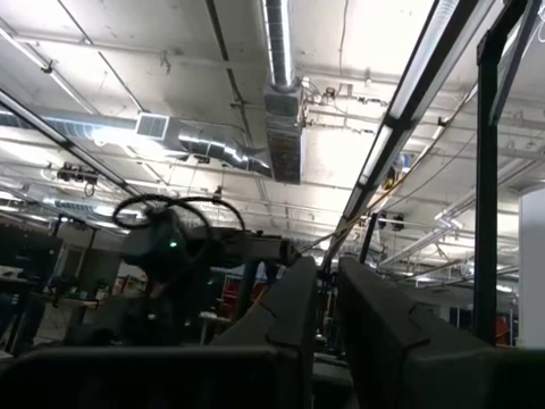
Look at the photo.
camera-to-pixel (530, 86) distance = 8.3 feet.
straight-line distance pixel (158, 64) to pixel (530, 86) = 9.5 feet.
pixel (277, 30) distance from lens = 7.0 feet.
